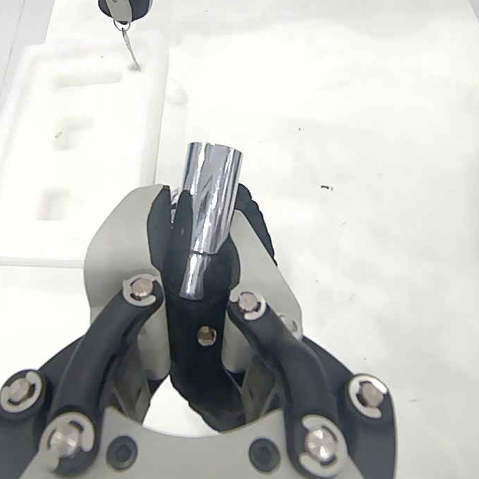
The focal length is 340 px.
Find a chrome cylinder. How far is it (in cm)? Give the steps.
Position in the image: (213, 167)
Opposite edges: (191, 299), (216, 144)
Span in pixels = √((216 − 191)² + (299 − 144)²) = 157 px
Physical span ≈ 5.4 cm
Distance = focal length × physical span ÷ span in pixels = 340 × 5.4 ÷ 157 = 11.7 cm
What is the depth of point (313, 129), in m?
0.381
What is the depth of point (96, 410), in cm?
6.5
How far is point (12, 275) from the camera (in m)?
0.380
